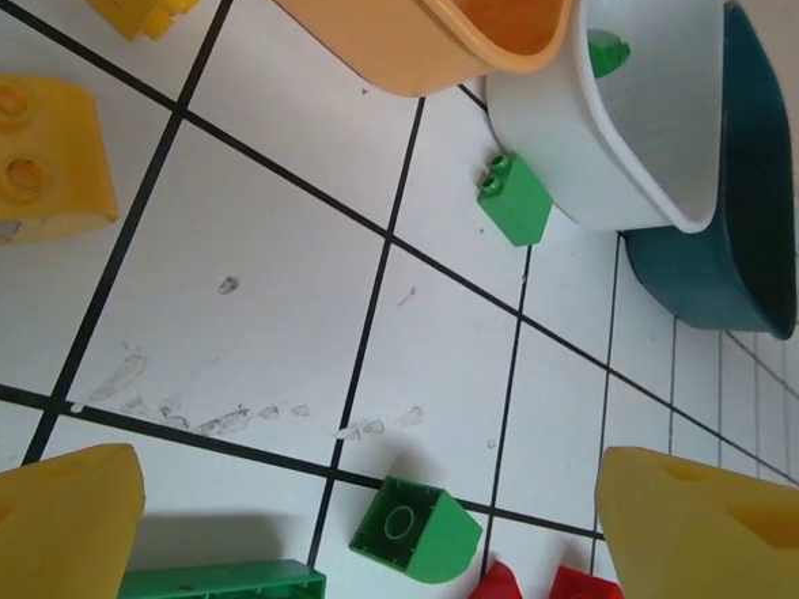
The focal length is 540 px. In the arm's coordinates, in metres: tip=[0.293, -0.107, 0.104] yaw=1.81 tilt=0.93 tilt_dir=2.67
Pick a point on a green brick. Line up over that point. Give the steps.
Green brick: pixel (275, 579)
Going straight down, the gripper lands at: (162, 431)
Gap right in the image: about 0.029 m
Gap up in the image: about -0.043 m
Image right, in the arm's axes = (cos(yaw), sin(yaw)) = (cos(1.81), sin(1.81)) = (-0.237, 0.972)
Image up, in the arm's axes = (-sin(yaw), cos(yaw)) = (-0.972, -0.237)
Move = gap right * image right + gap up * image up = 0.029 * (-0.237, 0.972) + (-0.043) * (-0.972, -0.237) = (0.035, 0.038) m
Goal = tip + move = (0.293, -0.107) + (0.035, 0.038) = (0.328, -0.069) m
Distance to move = sqrt(0.035^2 + 0.038^2) = 0.052 m
Lined up to begin with (within 0.02 m)? 0.052 >= 0.02, so no
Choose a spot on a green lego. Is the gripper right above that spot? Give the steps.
Green lego: pixel (413, 530)
Going straight down, the gripper lands at: (162, 431)
Gap right in the image: about 0.084 m
Gap up in the image: about -0.038 m
Image right, in the arm's axes = (cos(yaw), sin(yaw)) = (cos(1.81), sin(1.81)) = (-0.237, 0.972)
Image up, in the arm's axes = (-sin(yaw), cos(yaw)) = (-0.972, -0.237)
Move = gap right * image right + gap up * image up = 0.084 * (-0.237, 0.972) + (-0.038) * (-0.972, -0.237) = (0.017, 0.091) m
Goal = tip + move = (0.293, -0.107) + (0.017, 0.091) = (0.310, -0.016) m
Distance to move = sqrt(0.017^2 + 0.091^2) = 0.093 m
Lined up (within 0.02 m)? 0.093 >= 0.02, so no
